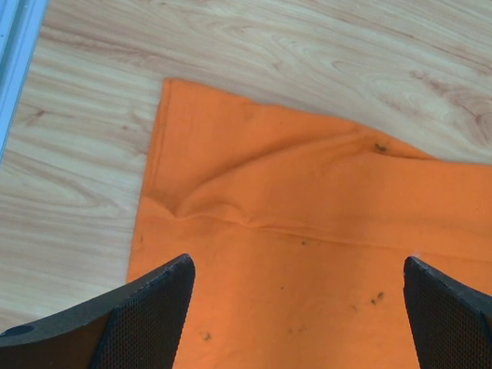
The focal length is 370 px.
tcp to the flat cloth at x=303, y=206 along the approach axis, how far
15.0 centimetres
How far laterally do the gripper fingers have to travel to be aligned with the flat cloth at x=303, y=206?
right 0.4 centimetres
